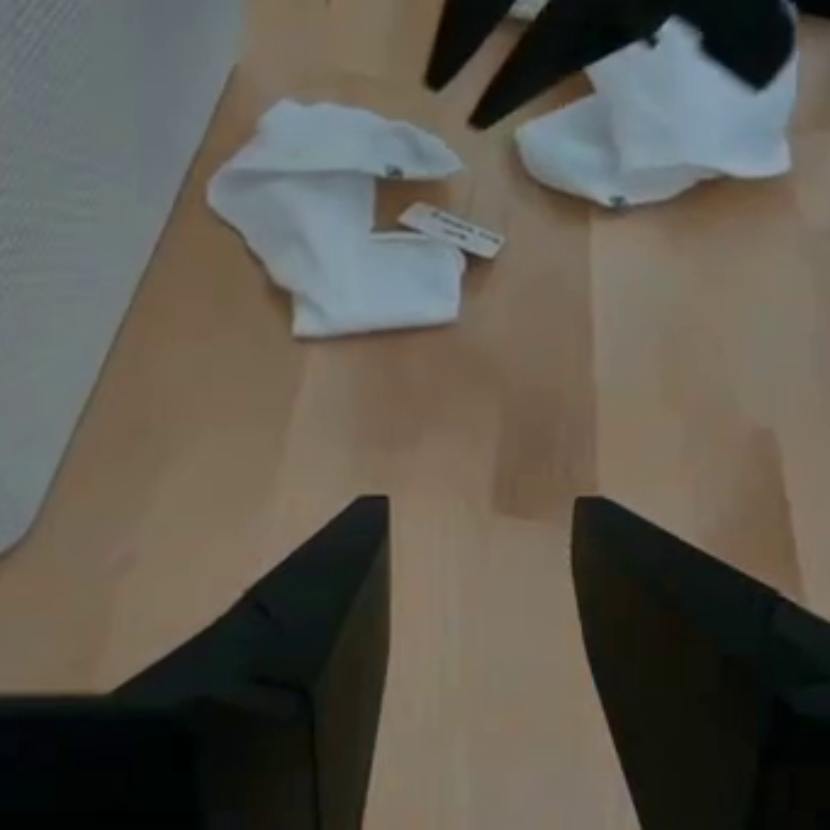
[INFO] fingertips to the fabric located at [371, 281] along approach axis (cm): 25.3
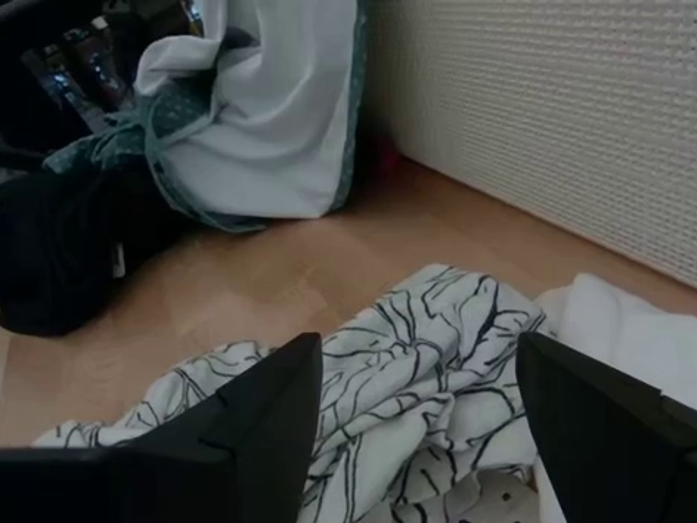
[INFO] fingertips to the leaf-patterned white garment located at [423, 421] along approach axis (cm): 2.9
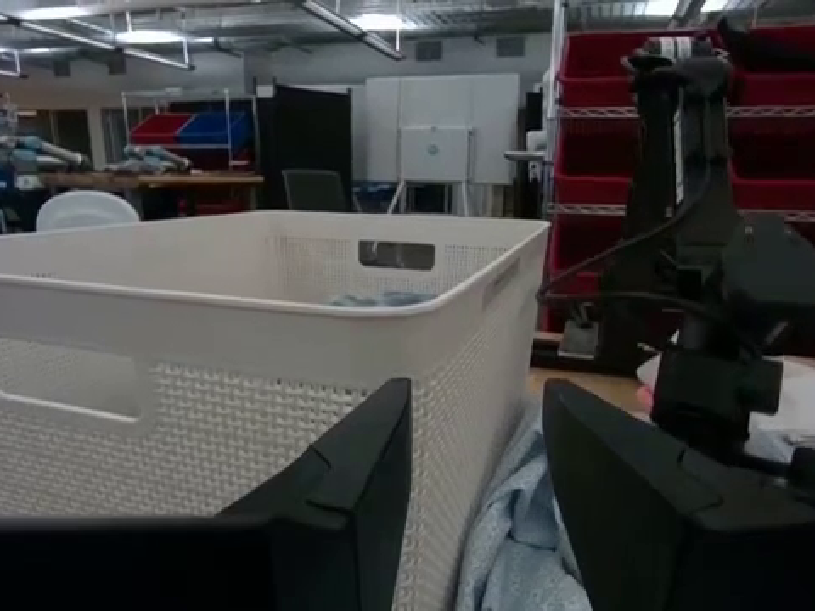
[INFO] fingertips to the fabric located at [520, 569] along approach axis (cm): 12.4
